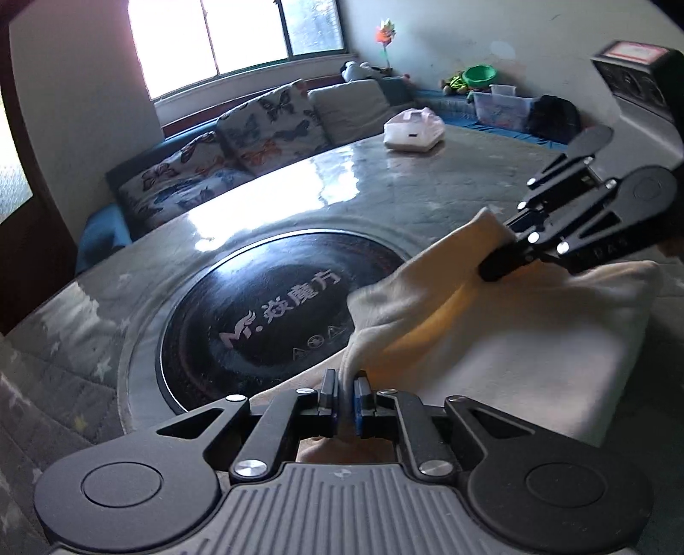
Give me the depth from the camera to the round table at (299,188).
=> 45.0 centimeters
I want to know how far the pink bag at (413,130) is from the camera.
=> 48.7 centimeters
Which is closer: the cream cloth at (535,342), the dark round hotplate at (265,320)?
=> the cream cloth
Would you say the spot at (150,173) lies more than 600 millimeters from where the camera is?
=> yes
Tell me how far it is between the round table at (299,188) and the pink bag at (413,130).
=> 22.9 centimeters
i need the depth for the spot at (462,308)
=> 18.7 centimeters
